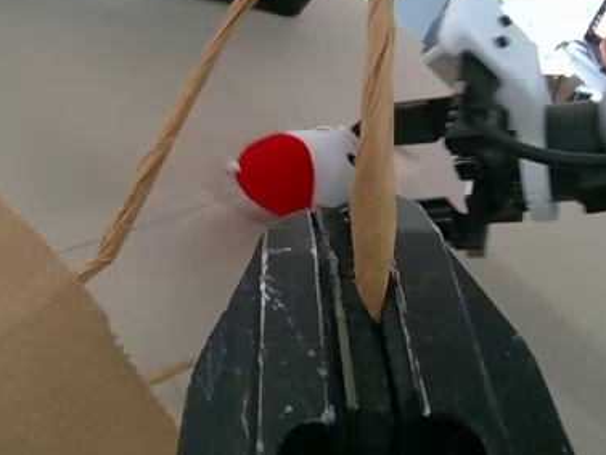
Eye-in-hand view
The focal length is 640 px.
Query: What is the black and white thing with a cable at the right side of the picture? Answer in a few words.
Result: Part of another robot arm
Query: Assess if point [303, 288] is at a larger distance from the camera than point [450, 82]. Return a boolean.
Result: False
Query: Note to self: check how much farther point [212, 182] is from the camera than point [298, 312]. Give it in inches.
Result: 11.4 inches
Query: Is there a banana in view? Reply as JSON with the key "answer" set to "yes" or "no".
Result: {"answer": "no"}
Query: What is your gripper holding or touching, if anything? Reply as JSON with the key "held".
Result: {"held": "twisted brown paper handle"}
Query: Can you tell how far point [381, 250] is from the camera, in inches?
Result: 2.7 inches
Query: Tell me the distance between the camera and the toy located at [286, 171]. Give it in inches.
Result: 12.9 inches
